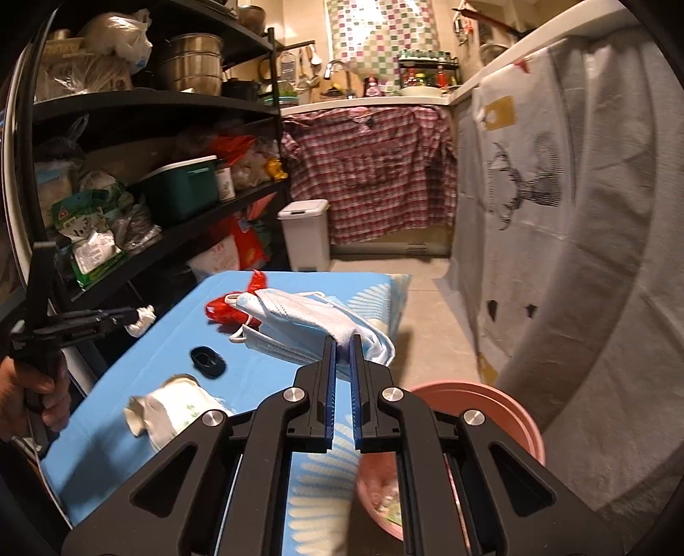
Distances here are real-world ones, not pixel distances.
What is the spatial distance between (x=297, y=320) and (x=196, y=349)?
0.325m

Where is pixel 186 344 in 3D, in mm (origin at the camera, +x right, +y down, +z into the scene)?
(-285, 116, 411)

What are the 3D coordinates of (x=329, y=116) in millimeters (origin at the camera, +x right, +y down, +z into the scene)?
(-57, -758, 1041)

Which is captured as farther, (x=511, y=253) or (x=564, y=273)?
(x=511, y=253)

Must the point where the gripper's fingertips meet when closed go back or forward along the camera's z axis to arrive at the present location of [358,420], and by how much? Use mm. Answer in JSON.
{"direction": "back", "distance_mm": 55}

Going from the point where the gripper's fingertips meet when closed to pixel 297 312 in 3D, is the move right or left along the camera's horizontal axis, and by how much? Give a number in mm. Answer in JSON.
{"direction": "left", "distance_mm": 25}

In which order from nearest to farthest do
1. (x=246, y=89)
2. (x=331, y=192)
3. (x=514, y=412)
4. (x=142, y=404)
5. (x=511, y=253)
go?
(x=142, y=404)
(x=514, y=412)
(x=511, y=253)
(x=246, y=89)
(x=331, y=192)

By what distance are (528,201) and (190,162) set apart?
81.2 cm

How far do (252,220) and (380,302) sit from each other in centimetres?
82.9

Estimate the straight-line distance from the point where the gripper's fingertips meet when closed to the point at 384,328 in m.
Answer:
0.312

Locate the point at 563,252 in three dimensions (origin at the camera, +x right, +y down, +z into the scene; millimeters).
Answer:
(281, -36, 244)

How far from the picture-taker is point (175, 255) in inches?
27.98

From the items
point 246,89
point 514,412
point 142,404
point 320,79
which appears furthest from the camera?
point 320,79

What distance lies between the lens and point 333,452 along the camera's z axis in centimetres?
23.9

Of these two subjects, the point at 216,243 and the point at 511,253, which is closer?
the point at 511,253

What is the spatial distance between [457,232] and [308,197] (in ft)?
2.391

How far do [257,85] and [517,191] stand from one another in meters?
1.124

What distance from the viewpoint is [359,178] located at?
1.170 metres

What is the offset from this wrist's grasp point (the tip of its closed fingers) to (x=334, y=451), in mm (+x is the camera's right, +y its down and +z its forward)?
(-9, 147, 111)

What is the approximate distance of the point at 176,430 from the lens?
20.3 cm

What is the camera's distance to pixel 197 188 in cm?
65.0

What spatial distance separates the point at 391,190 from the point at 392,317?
0.834 metres

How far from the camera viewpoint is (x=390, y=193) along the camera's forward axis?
117.6 centimetres

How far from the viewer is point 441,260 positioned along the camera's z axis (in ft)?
4.296

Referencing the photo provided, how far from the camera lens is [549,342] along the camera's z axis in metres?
0.270

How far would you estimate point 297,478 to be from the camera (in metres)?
0.212
